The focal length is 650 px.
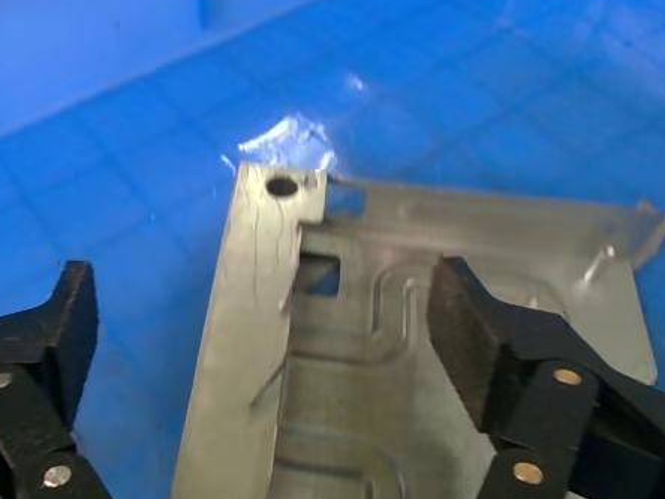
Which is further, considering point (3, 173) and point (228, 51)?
point (228, 51)

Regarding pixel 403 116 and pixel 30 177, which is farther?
pixel 403 116

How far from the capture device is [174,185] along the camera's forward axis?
0.294 metres

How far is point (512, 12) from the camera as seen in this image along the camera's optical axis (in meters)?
0.406

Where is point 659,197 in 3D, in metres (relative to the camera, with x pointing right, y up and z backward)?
(0.141, 0.023, -0.316)

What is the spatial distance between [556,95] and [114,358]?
0.847 feet

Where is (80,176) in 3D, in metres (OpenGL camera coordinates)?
(-0.119, 0.035, -0.293)

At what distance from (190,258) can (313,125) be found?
4.00 inches

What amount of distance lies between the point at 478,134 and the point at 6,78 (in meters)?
0.229

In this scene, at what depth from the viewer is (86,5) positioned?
29.3 centimetres

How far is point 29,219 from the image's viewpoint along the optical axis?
274 mm

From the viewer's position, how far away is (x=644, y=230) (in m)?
0.287

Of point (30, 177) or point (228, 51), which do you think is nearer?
point (30, 177)

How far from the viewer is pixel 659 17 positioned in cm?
41.0

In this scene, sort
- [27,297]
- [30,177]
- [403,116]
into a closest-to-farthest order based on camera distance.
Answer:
[27,297], [30,177], [403,116]

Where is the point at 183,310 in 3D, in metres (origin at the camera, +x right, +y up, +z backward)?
(-0.059, -0.024, -0.252)

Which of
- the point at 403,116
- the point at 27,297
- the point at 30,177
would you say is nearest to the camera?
the point at 27,297

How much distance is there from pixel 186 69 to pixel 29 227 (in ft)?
0.425

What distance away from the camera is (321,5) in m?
0.396

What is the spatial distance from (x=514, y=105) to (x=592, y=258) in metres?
0.103

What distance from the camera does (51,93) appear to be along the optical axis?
12.22 inches

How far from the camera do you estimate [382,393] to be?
232 mm

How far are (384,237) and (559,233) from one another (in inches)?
2.75
